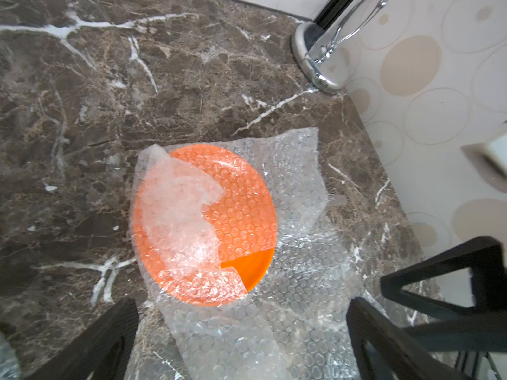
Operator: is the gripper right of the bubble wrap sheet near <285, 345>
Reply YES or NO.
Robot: NO.
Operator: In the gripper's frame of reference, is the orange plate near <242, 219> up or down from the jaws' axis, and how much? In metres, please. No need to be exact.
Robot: You'd move 0.05 m down.
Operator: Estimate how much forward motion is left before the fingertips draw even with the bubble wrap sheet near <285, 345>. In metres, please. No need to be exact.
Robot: About 0.07 m, forward only.
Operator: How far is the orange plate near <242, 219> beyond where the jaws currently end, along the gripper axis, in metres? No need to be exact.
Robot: Close to 0.14 m.
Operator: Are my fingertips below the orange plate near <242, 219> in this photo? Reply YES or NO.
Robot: YES.
